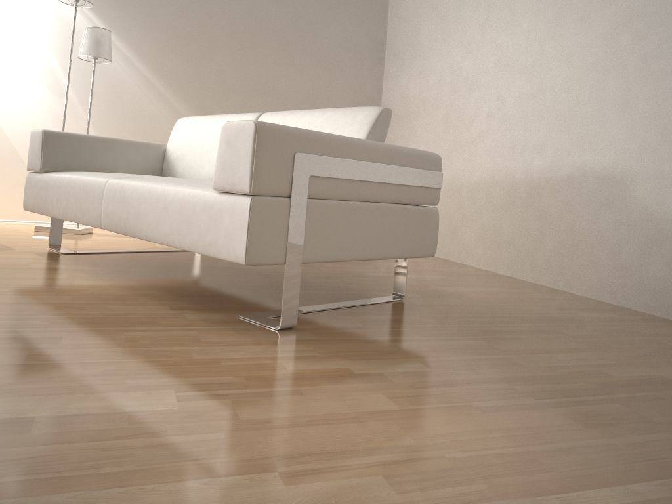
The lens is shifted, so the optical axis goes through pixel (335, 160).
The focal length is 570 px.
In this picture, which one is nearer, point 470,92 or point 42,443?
point 42,443

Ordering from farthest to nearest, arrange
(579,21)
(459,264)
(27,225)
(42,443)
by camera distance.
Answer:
(27,225) → (459,264) → (579,21) → (42,443)

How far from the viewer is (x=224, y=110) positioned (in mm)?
4546

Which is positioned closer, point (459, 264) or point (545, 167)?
point (545, 167)

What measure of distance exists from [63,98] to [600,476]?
4130mm

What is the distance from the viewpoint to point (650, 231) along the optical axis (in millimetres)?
2399

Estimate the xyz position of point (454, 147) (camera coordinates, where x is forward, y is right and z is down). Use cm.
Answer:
(387, 80, -9)

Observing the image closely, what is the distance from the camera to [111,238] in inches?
137

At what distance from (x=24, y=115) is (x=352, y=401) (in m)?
3.76

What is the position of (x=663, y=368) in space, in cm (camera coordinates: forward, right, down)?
(154, 88, 56)

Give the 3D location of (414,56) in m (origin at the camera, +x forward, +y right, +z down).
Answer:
(4.54, 0.62, -0.82)

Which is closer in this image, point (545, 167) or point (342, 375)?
point (342, 375)

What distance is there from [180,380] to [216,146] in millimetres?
1701

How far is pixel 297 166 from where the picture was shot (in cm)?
163

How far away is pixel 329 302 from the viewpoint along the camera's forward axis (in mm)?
2074

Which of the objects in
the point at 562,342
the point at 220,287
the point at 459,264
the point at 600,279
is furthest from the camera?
the point at 459,264

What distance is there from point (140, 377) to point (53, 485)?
0.42m

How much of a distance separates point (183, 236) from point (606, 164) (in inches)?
76.9

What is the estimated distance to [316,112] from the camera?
7.80ft

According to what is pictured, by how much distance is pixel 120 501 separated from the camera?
0.72 metres

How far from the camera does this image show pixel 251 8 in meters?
4.64

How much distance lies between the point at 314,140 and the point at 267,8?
10.7 ft

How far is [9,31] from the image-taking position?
4.02 meters
